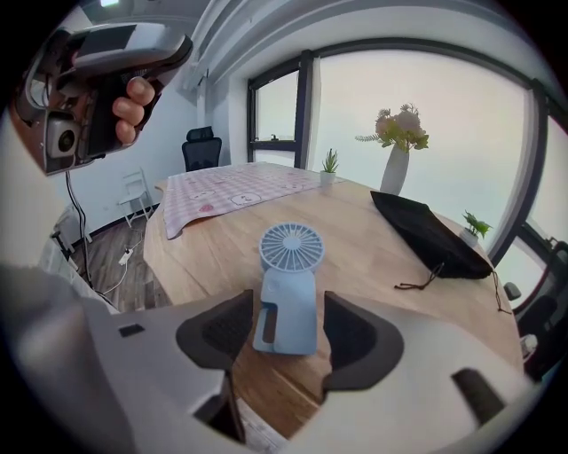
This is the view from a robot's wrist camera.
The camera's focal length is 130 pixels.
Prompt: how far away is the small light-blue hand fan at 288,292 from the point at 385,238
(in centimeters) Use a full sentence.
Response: The Euclidean distance from the point at 385,238 to the small light-blue hand fan at 288,292 measures 23.9 centimetres.

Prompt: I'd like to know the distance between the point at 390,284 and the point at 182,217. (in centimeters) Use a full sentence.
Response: The straight-line distance between the point at 390,284 and the point at 182,217 is 38.9 centimetres.

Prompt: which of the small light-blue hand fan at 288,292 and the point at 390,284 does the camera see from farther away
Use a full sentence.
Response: When the small light-blue hand fan at 288,292 and the point at 390,284 are compared by camera distance, the farther is the point at 390,284.

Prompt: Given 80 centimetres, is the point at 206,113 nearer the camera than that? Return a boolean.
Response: false

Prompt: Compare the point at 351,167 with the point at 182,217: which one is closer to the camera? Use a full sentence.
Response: Of the point at 351,167 and the point at 182,217, nearest the camera position is the point at 182,217.

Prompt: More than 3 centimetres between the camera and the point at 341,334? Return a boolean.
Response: true

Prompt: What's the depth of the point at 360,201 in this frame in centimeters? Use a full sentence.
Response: From the viewpoint of this photo, the point at 360,201 is 38.7 centimetres away.

